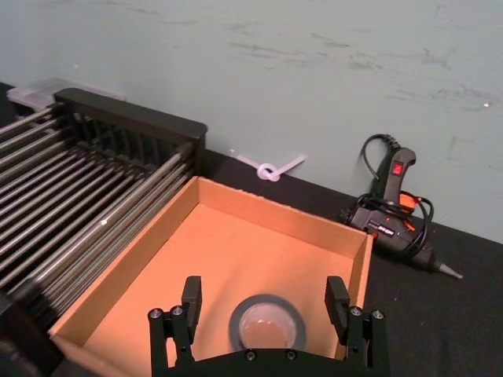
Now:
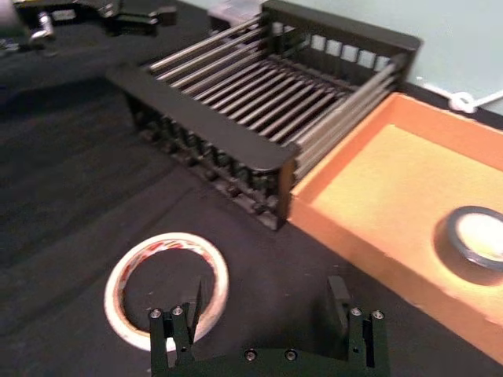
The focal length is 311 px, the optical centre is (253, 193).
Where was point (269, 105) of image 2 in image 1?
[68, 203]
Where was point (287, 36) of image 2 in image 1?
[89, 125]
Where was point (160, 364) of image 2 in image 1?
on the gripper
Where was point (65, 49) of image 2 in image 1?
out of view
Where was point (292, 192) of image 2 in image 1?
[51, 330]
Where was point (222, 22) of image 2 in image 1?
[26, 108]
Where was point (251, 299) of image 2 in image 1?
out of view
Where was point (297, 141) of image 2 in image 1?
[39, 276]
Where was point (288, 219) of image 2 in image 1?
[66, 353]
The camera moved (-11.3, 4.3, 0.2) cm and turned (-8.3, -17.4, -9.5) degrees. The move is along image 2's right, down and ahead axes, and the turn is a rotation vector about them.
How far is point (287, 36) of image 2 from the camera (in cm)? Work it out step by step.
In image 1: (89, 125)
Lens distortion: small
Without the rotation = (89, 125) rotated by (8.3, 17.4, 9.5) degrees = (207, 67)
Disparity in x = 207 - 287 = -80 px
Pixels from centre = 207 - 253 = -46 px
Depth = (focal length * move right - pixels from centre * move ahead) / disparity = (311 * (-11.3) - (-46) * 0.2) / (-80) = (-3514.3 - (-9.2)) / (-80) = -3505.1 / (-80) = 43.8 cm
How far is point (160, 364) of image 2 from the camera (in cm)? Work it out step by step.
In image 1: it moves with the camera, so can't triangulate
Depth by eye ~ 13.2 cm
